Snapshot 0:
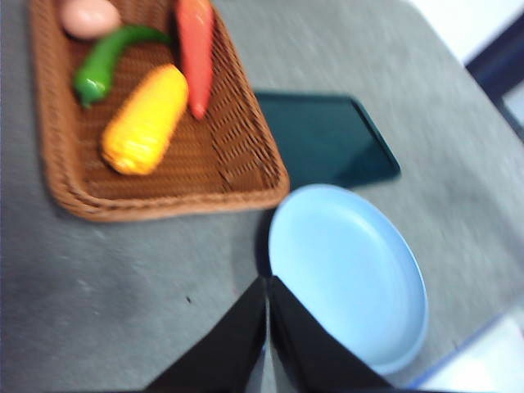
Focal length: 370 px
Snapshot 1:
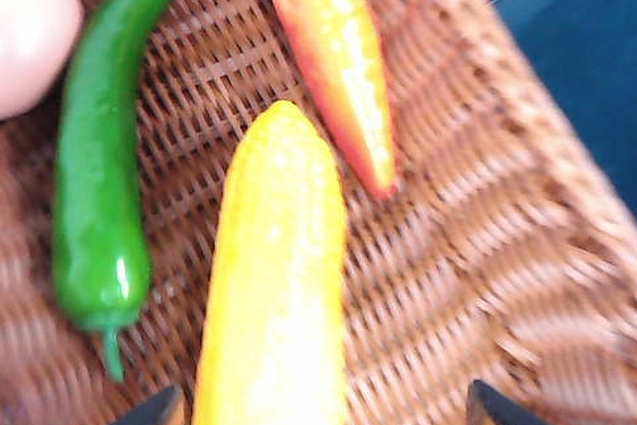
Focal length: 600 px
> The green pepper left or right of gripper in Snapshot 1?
Left
